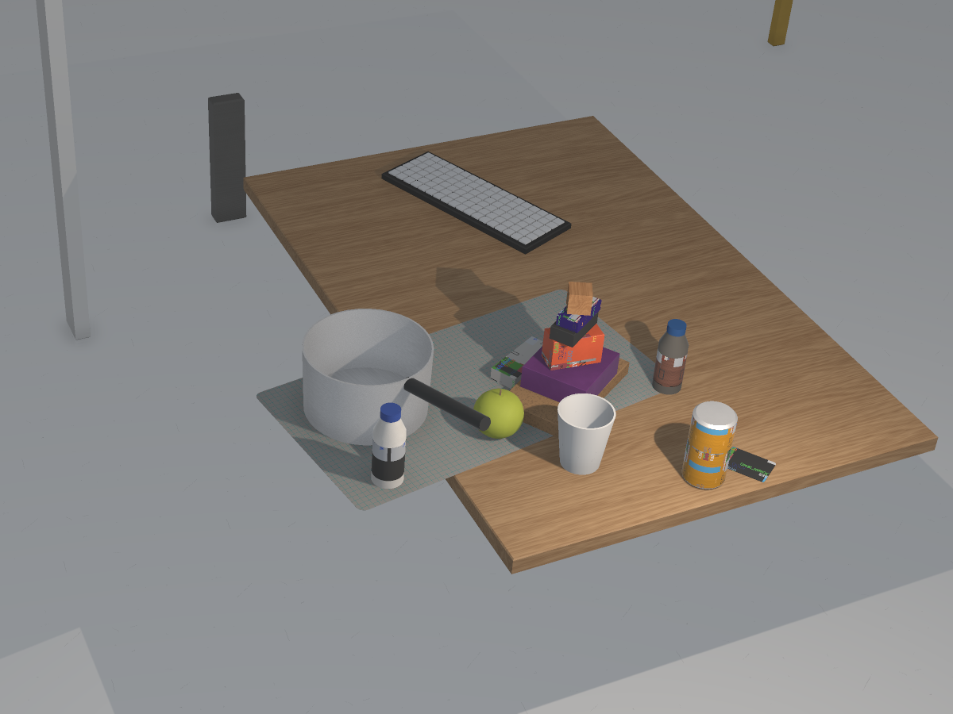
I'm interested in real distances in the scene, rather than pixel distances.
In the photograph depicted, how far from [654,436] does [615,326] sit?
29.5 cm

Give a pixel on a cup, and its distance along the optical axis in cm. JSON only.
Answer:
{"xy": [584, 431], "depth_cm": 241.7}

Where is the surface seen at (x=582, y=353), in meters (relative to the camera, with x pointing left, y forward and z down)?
(-0.165, 2.577, -0.006)

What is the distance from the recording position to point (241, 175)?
14.114ft

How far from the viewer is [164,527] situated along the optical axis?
3.407m

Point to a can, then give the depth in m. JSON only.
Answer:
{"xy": [709, 444], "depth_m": 2.419}

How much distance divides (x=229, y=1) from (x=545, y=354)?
127.38 inches

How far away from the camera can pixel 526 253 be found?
2960 millimetres

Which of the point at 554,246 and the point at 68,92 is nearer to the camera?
the point at 554,246

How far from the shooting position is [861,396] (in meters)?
2.689

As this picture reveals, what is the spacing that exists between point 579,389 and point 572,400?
0.069 m

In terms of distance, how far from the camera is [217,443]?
11.924 feet

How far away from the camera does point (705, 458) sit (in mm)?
2434

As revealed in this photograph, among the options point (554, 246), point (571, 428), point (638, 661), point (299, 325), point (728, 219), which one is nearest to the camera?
point (571, 428)

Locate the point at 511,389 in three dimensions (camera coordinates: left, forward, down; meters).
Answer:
(-0.054, 2.600, 0.051)

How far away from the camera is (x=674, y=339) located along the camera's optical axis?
8.534 ft

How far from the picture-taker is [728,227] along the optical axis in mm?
4518

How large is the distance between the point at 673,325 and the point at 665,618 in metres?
0.901

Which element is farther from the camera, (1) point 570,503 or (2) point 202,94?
(2) point 202,94
